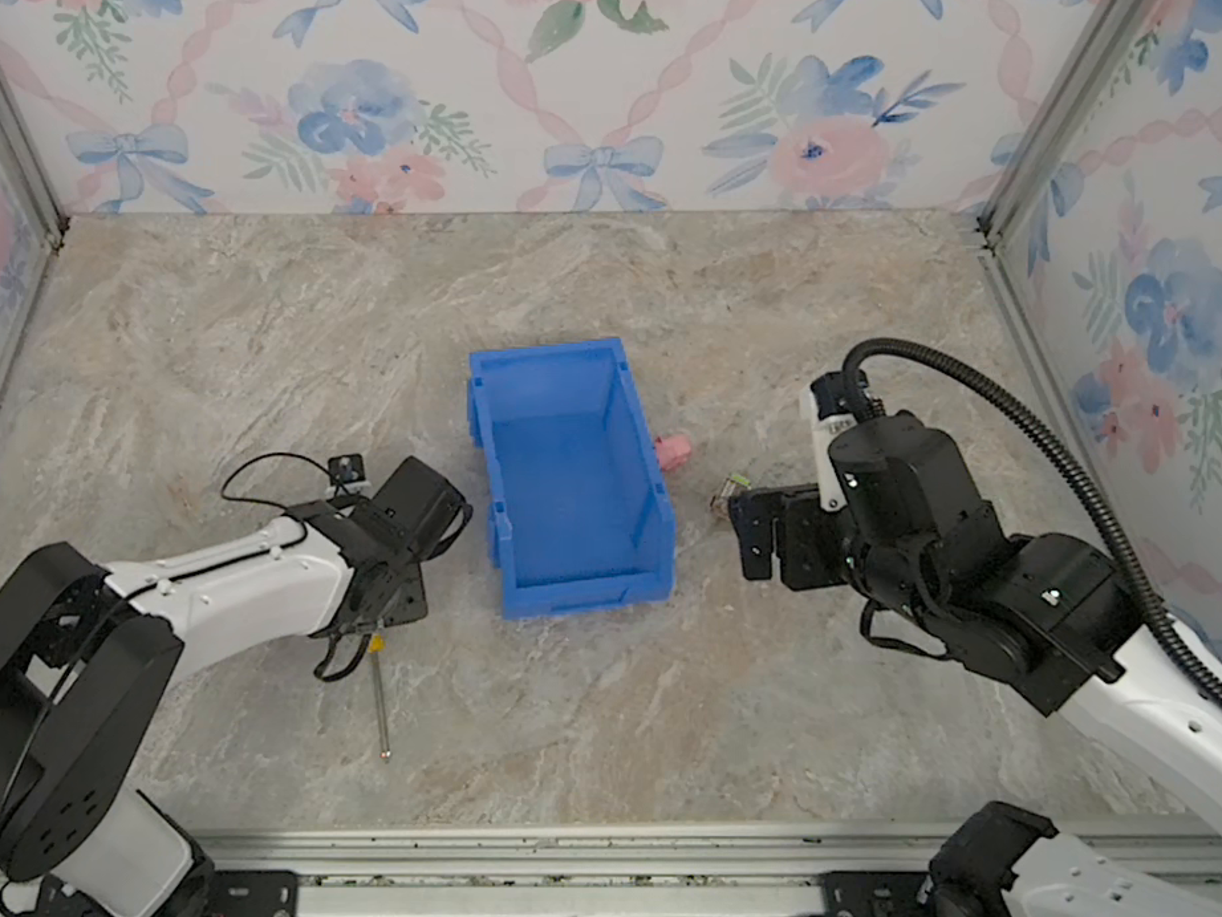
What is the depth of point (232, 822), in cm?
80.6
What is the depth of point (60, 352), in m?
1.105
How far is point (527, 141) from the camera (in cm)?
117.1
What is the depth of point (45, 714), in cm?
47.9
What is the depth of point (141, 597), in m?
0.497
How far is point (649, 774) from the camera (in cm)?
82.9
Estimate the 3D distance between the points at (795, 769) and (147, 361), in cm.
75.7
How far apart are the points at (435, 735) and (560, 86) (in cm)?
68.6
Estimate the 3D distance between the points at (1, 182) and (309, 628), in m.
0.783
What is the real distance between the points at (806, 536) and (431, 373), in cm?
50.1
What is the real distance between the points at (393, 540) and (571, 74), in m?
0.606
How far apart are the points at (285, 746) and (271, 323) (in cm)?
46.5
